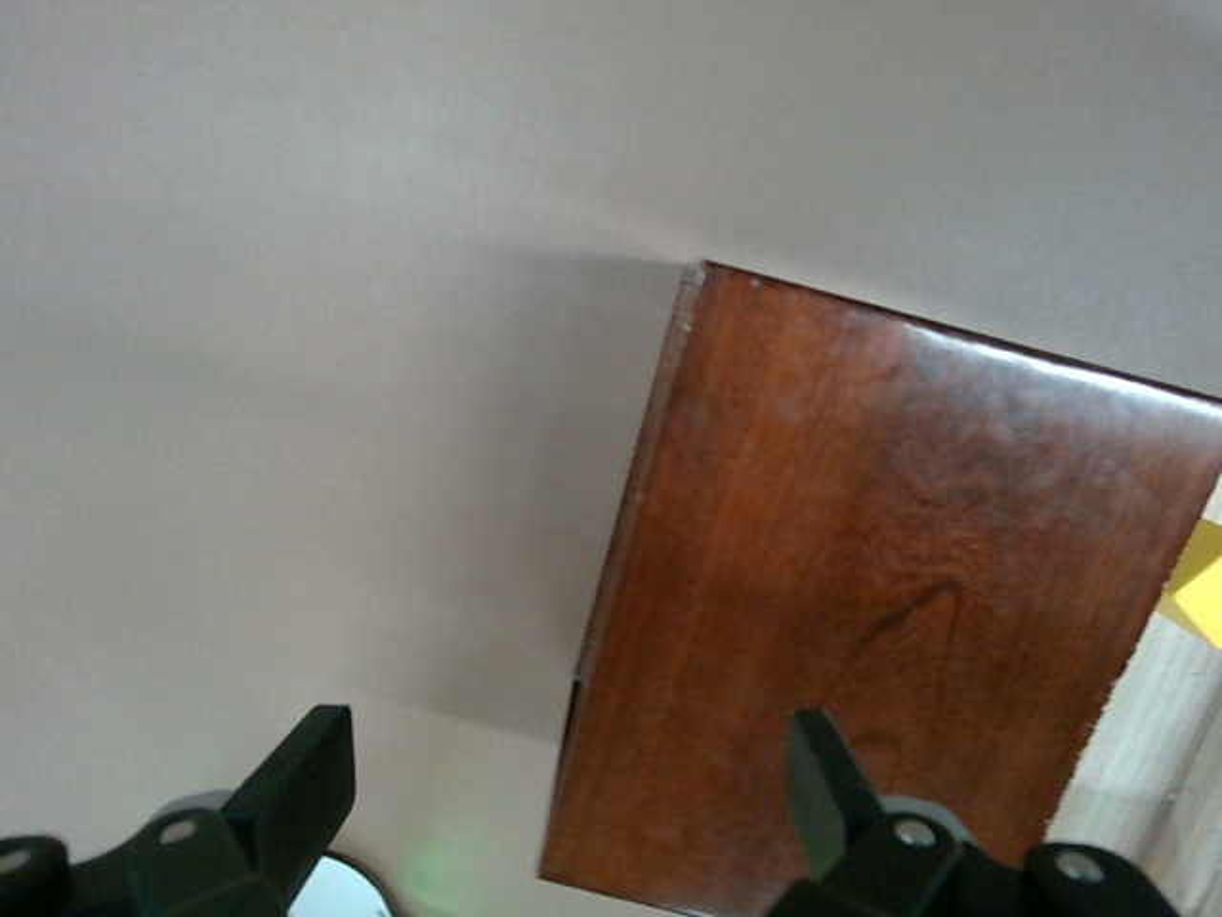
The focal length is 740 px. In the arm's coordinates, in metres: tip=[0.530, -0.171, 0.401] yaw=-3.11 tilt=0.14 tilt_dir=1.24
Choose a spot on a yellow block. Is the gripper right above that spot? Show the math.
Yellow block: at (1190, 602)
Where the gripper would land: (628, 432)
Offset right in the picture ≈ 0.306 m
Offset up in the picture ≈ -0.067 m
Picture right, in the arm's axes = (cos(yaw), sin(yaw)) = (cos(-3.11), sin(-3.11)) = (-1.000, -0.032)
Picture up, in the arm's axes = (-sin(yaw), cos(yaw)) = (0.032, -1.000)
Move = offset right × picture right + offset up × picture up = 0.306 × (-1.000, -0.032) + (-0.067) × (0.032, -1.000) = (-0.308, 0.057) m
New position = tip + move = (0.530, -0.171) + (-0.308, 0.057) = (0.222, -0.114) m
Distance to move = √((-0.308)² + 0.057²) = 0.313 m
Lined up (within 0.02 m)? 0.313 ≥ 0.02, so no
